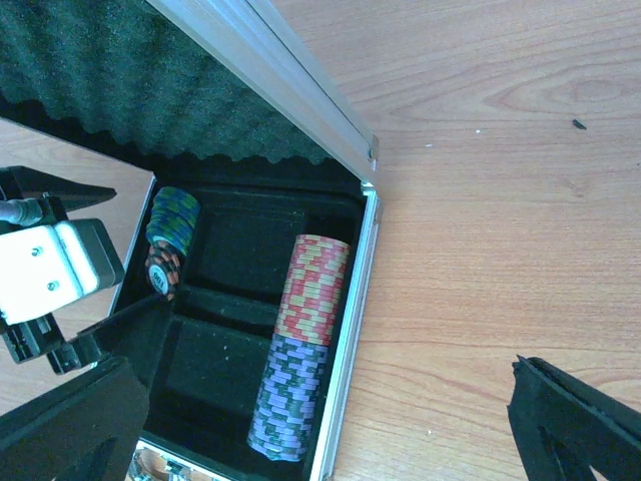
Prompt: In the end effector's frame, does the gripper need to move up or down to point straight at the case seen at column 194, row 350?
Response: Shift down.

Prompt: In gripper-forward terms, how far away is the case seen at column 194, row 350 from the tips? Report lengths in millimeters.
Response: Something like 172mm.

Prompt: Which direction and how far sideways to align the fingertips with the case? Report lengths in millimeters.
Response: For the case: 106mm left.

